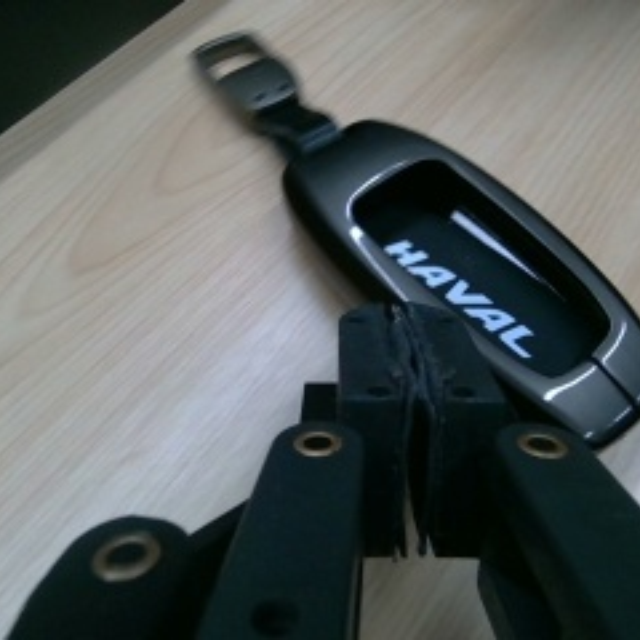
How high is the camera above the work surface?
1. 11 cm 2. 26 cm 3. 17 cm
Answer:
1.
